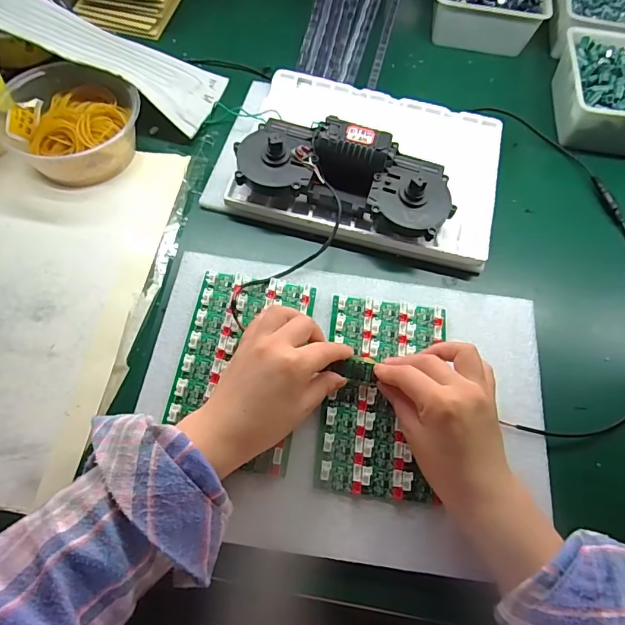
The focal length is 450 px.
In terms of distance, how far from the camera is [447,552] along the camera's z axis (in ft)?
1.113

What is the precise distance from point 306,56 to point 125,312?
0.398 m

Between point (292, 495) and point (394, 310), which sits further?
point (394, 310)

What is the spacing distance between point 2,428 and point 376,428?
1.031ft

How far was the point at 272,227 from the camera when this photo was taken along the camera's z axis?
0.492 m

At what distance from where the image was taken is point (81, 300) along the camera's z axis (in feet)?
1.390

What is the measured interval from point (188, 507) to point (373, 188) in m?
0.327

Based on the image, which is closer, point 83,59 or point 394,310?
point 394,310

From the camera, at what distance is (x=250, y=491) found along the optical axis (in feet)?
1.160

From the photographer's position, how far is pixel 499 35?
596 mm

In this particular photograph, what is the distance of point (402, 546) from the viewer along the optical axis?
1.126 feet

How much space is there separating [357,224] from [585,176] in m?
0.289

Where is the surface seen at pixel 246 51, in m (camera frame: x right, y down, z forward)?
(-0.118, -0.466, 0.797)

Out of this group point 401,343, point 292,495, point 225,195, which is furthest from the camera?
point 225,195

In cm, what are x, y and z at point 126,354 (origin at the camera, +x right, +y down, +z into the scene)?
(-16.9, 3.9, 40.7)

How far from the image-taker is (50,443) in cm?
37.1

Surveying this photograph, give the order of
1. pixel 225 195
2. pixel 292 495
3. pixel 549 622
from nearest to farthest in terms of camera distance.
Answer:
1. pixel 549 622
2. pixel 292 495
3. pixel 225 195

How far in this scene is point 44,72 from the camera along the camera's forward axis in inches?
19.28

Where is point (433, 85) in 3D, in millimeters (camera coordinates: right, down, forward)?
(161, -302, 595)

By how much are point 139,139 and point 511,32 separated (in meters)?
0.498

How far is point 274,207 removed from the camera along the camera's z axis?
46.6cm

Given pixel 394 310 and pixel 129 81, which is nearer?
pixel 394 310

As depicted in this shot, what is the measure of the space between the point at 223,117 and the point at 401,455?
0.426 metres
